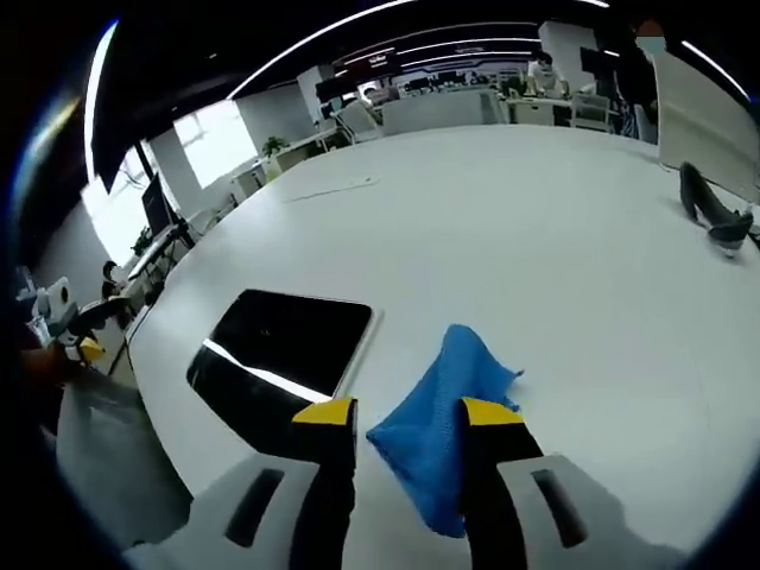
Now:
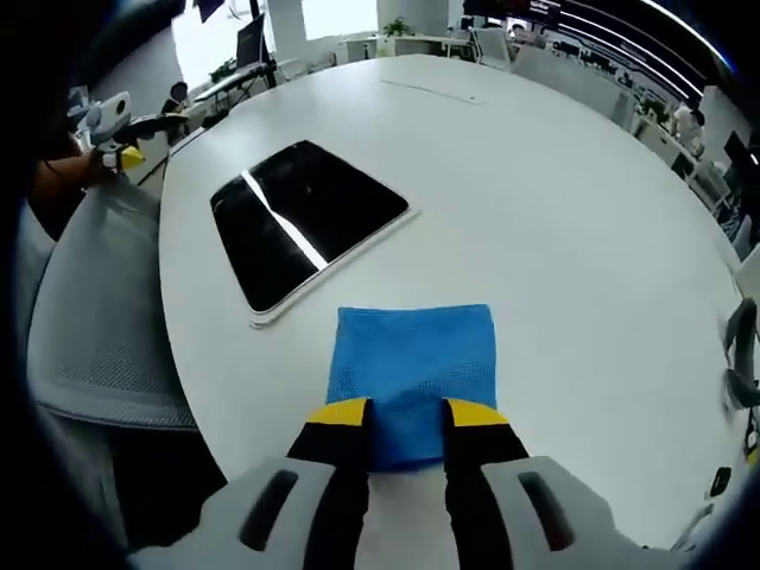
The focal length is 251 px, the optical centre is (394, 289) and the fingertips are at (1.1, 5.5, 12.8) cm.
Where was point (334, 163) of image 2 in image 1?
[279, 299]
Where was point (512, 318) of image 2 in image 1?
[509, 339]
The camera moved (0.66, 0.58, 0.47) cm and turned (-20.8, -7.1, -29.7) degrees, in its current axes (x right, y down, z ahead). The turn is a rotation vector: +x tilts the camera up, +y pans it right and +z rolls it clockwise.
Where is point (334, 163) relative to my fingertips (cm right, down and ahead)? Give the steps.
In image 1: (279, 299)
Lens distortion: too large to triangulate
Depth ≈ 25.2 cm
Right of the camera ≈ -6.9 cm
Down from the camera ≈ -14.2 cm
Offset = (right, down, depth) − fingertips = (-6.9, -14.2, 25.2) − (1.1, 5.5, 12.8) = (-8.0, -19.7, 12.4) cm
Between the fingers? no
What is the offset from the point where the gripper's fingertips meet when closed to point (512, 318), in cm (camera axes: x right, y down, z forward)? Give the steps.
In image 1: (509, 339)
Lens distortion: too large to triangulate
Depth ≈ 16.3 cm
Right of the camera ≈ 8.3 cm
Down from the camera ≈ 2.1 cm
Offset = (right, down, depth) − fingertips = (8.3, 2.1, 16.3) − (1.1, 5.5, 12.8) = (7.2, -3.4, 3.5) cm
Between the fingers? no
